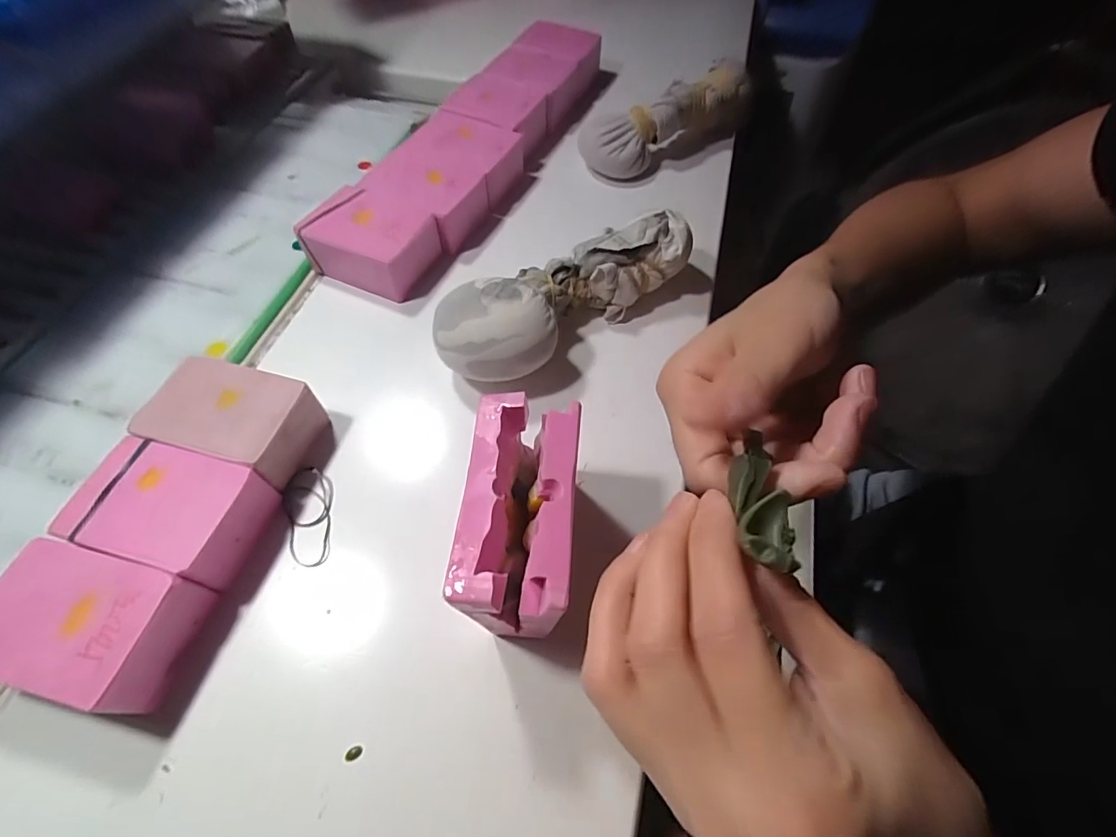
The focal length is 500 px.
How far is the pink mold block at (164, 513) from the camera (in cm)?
22.7
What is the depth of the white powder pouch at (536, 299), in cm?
29.4
